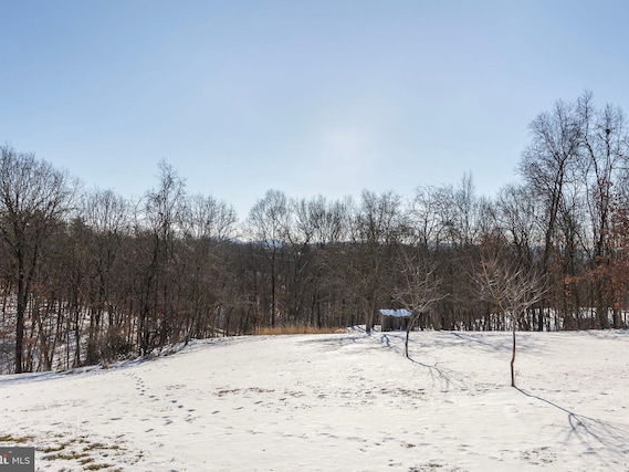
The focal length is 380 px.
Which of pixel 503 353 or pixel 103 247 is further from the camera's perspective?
pixel 103 247

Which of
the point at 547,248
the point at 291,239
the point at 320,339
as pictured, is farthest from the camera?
the point at 291,239

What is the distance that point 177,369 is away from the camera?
47.1 ft

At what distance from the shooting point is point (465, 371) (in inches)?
444

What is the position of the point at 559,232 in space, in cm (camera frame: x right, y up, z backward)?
(1792, 24, -2781)

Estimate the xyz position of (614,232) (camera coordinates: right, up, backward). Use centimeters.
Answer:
(1502, 16, -1912)

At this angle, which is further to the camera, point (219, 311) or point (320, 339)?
point (219, 311)

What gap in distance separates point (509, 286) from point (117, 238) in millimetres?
27236

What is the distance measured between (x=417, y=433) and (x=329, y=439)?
1.51 m

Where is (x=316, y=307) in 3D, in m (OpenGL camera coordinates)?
(0.24, -8.24, -43.38)

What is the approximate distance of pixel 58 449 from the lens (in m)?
6.15

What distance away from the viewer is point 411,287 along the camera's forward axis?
49.5ft

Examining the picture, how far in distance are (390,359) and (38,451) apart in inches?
402

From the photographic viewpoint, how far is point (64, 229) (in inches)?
1043

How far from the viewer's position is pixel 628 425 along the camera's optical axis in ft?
20.9

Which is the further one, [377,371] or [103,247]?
[103,247]

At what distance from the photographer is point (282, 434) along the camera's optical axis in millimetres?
6694

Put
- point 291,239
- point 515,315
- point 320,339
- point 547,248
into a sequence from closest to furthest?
point 515,315, point 320,339, point 547,248, point 291,239

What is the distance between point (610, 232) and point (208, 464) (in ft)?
75.3

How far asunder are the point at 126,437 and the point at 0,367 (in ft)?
84.8

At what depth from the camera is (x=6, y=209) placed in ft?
70.9

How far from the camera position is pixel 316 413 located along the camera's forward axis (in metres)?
8.05

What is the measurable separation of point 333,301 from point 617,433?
111ft
